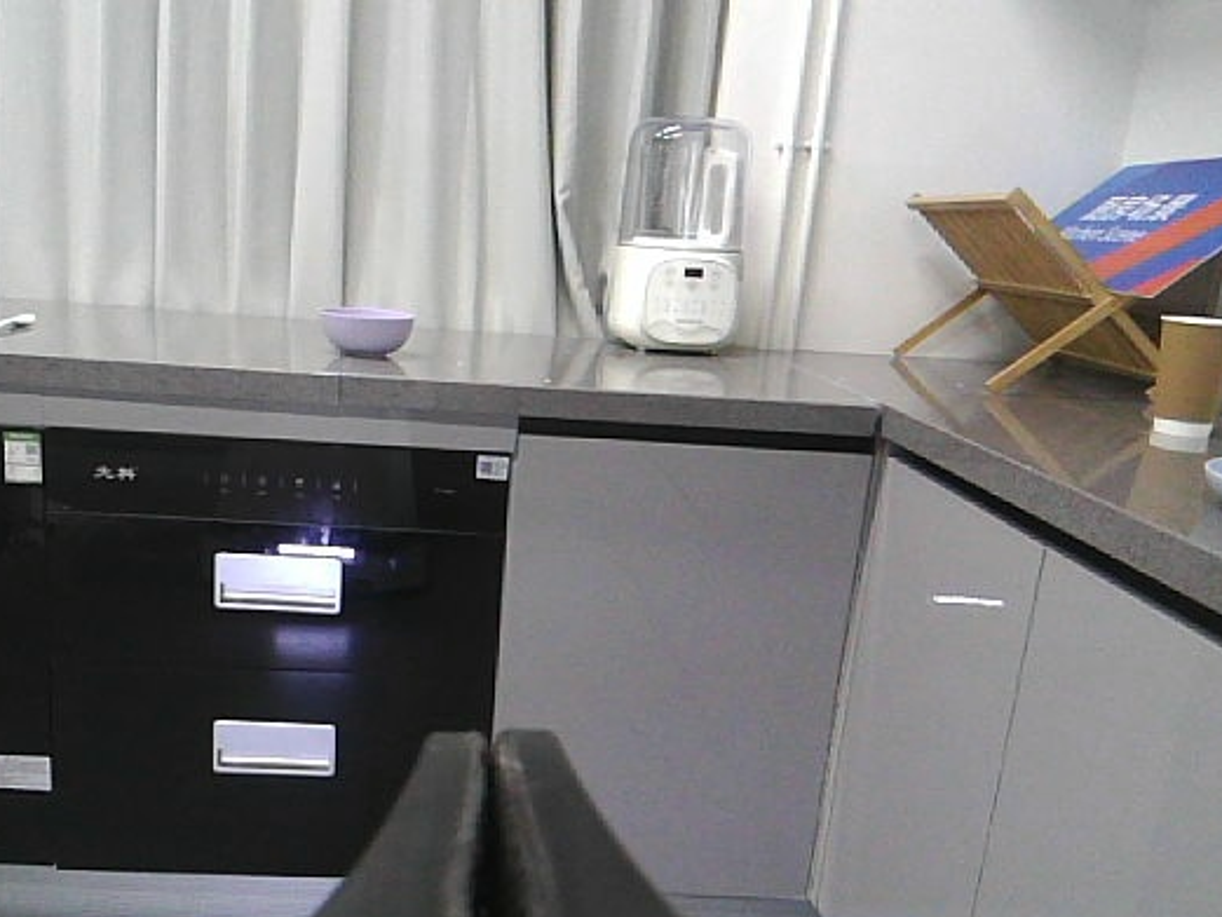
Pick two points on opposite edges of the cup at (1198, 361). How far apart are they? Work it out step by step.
Physical size: about 12.5 cm
Edge pixels: (1188, 440), (1204, 317)
Size in the image = sqrt((1204 - 1188)^2 + (440 - 317)^2) = 124 px
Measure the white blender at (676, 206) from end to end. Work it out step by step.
Physical size: about 32.9 cm
Edge pixels: (668, 347), (682, 118)
Size in the image = sqrt((682 - 668)^2 + (347 - 118)^2) = 229 px
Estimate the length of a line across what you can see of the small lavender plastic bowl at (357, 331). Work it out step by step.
Physical size: about 11.8 cm
Edge pixels: (324, 331), (409, 331)
Size in the image = 409 - 324 = 85 px
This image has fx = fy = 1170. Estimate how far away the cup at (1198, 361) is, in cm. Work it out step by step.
Depth = focal length * physical size / size in the image = 1170 * 12.5 / 124 = 117.9 cm
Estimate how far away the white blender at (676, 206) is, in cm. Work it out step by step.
Depth = focal length * physical size / size in the image = 1170 * 32.9 / 229 = 168.1 cm
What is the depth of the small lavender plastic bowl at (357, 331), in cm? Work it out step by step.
Depth = focal length * physical size / size in the image = 1170 * 11.8 / 85 = 162.4 cm
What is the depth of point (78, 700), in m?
1.573
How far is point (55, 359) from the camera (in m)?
1.432
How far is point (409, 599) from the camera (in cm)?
147.4
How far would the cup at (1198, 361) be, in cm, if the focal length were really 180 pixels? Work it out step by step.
Depth = focal length * physical size / size in the image = 180 * 12.5 / 124 = 18.1 cm
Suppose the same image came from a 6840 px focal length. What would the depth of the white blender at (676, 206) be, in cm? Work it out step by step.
Depth = focal length * physical size / size in the image = 6840 * 32.9 / 229 = 982.7 cm
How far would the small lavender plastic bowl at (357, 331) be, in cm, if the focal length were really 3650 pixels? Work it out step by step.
Depth = focal length * physical size / size in the image = 3650 * 11.8 / 85 = 506.7 cm
